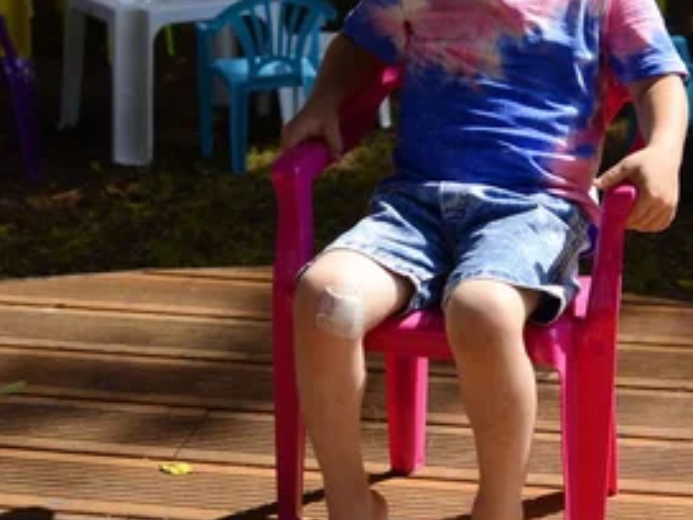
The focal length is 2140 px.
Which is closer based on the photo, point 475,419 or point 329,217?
point 475,419

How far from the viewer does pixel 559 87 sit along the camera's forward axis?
3337 millimetres

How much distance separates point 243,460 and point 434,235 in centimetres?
69

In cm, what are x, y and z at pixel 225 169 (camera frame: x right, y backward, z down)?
(-46, -821, -35)

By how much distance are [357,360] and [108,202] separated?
16.1ft

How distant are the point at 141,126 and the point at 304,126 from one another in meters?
5.02

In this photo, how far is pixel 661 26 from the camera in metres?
3.36

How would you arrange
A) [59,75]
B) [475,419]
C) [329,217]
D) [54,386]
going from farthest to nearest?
[59,75] → [329,217] → [54,386] → [475,419]

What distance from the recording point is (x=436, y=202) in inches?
129

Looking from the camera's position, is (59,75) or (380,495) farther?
(59,75)

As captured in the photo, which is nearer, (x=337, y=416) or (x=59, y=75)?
(x=337, y=416)

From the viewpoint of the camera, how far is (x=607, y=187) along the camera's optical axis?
309 centimetres

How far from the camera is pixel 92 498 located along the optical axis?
11.8ft

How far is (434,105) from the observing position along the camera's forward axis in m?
3.36

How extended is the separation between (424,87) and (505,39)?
0.15 metres

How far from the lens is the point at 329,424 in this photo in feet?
10.3

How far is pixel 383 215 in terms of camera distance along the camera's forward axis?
3.29 meters

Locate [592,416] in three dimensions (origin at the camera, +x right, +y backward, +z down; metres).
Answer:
(0.36, -3.13, 0.23)

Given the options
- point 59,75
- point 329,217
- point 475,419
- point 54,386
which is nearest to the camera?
point 475,419

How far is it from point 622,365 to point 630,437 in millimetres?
357

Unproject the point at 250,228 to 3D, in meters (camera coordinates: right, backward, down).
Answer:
(-0.33, -7.46, -0.11)

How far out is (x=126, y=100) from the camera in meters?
8.32

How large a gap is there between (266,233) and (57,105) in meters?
2.14
